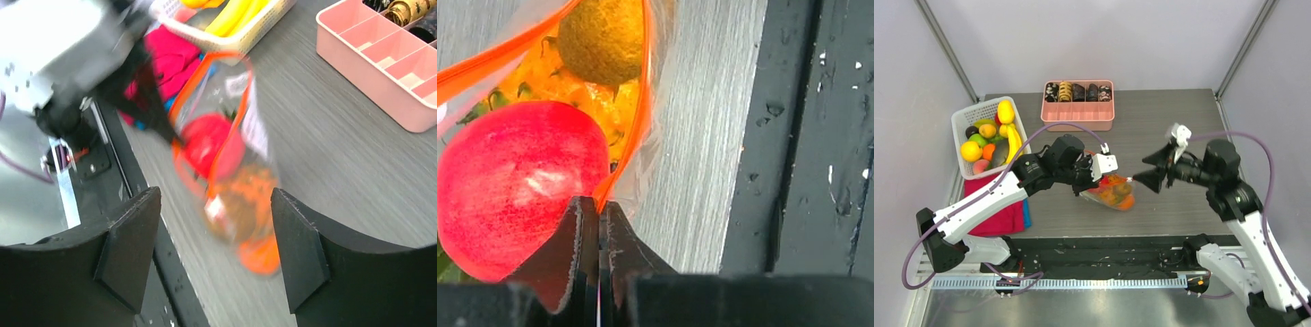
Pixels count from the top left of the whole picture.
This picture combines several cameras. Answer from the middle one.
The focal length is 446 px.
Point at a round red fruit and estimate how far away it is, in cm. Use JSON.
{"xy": [515, 201], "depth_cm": 15.3}
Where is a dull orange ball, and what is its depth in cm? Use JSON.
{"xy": [600, 32], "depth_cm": 16.9}
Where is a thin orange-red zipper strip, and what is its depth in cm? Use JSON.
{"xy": [504, 60], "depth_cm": 13.0}
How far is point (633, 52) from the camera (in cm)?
17.4
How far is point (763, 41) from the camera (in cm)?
36.4
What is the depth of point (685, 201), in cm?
36.3
